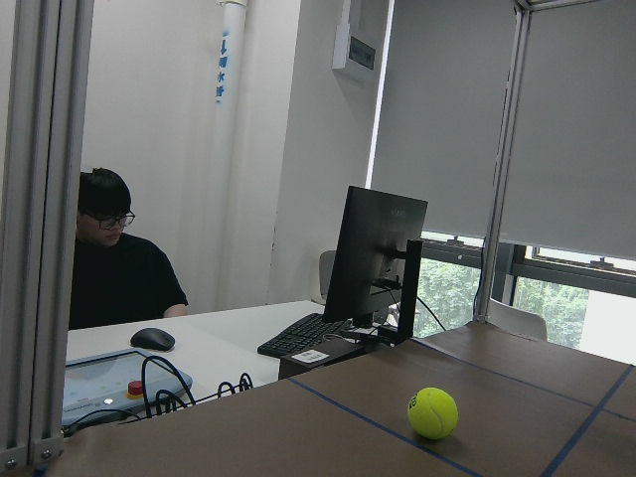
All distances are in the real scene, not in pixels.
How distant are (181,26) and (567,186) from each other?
86.83 inches

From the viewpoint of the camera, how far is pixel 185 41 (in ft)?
8.415

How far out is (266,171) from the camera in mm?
2423

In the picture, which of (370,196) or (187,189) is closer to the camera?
(370,196)

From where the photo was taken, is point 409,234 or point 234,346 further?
point 409,234

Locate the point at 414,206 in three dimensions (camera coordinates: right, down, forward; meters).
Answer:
(0.283, -0.100, 1.349)

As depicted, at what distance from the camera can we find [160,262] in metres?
1.722

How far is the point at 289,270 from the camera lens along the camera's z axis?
2.547m

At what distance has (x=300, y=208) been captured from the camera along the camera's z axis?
2.520 m

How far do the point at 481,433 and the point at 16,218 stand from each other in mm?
656

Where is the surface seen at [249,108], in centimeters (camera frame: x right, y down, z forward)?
(-36.5, -70.5, 247.1)

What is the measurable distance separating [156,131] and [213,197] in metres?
0.474

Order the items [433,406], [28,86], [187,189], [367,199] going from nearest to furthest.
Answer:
[28,86] < [433,406] < [367,199] < [187,189]

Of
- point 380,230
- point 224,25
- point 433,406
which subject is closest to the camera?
point 433,406

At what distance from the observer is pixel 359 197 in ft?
3.443

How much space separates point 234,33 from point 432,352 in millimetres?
2033

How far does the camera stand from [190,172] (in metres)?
2.704

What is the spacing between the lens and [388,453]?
594mm

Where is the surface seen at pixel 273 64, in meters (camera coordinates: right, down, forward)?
(-0.227, -0.906, 2.368)

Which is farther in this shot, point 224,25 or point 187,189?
point 187,189

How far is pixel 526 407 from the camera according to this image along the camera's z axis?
0.793m

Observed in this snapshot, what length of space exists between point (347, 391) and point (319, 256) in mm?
1948

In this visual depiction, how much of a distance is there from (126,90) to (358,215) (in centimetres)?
184.7
